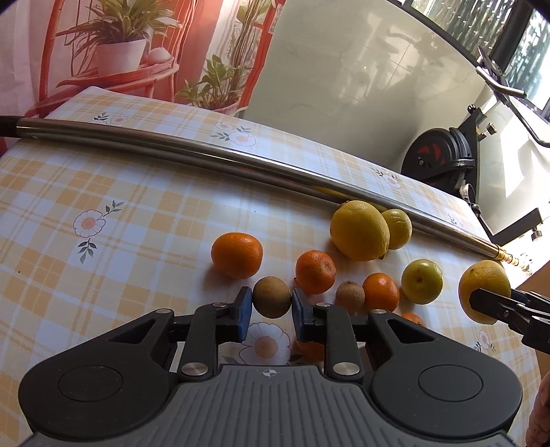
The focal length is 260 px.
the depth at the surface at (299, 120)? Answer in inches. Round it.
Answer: 51 inches
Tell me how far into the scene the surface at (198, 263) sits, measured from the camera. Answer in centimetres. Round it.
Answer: 20 centimetres
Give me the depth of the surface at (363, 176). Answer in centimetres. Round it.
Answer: 38 centimetres
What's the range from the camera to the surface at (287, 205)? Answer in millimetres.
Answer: 275 millimetres
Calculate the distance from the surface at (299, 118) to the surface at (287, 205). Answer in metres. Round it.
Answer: 1.17 metres
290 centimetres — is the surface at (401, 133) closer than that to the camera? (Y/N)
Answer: Y
